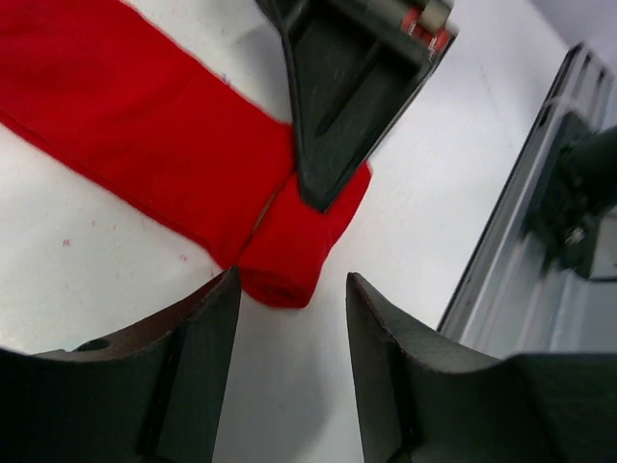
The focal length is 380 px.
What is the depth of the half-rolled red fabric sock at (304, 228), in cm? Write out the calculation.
Actual span ~ 3.5 cm
Opposite edges: (267, 209), (333, 243)
Span in the image = sqrt((333 - 267)**2 + (243 - 209)**2) = 74 px
Distance = focal length * actual span / span in the image = 380 * 3.5 / 74 = 18.0 cm
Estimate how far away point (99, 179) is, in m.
0.153
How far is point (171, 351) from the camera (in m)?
0.076
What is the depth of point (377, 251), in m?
0.214
